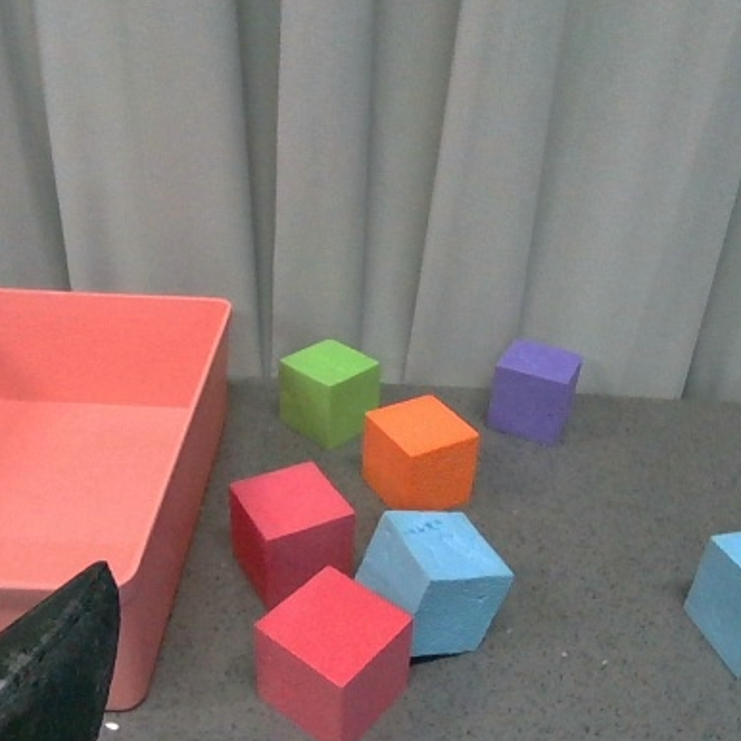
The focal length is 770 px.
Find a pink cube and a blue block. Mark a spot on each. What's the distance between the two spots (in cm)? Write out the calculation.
Pink cube: pixel (334, 644), depth ≈ 38.0 cm
Blue block: pixel (740, 561), depth ≈ 43.8 cm
Gap in the image plane ≈ 23.3 cm
Depth gap = 43.8 − 38.0 = 5.8 cm
Total distance = √(gap in the image plane² + depth gap²) = √(23.3² + 5.8²) = 24.0 cm
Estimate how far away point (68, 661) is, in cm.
8.4
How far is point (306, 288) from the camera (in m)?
0.665
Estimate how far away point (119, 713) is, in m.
0.407
